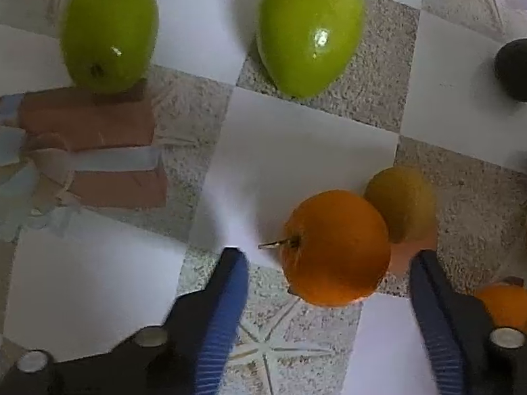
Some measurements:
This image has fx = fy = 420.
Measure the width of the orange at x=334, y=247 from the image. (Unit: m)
0.033
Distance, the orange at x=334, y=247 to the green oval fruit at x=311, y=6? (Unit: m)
0.077
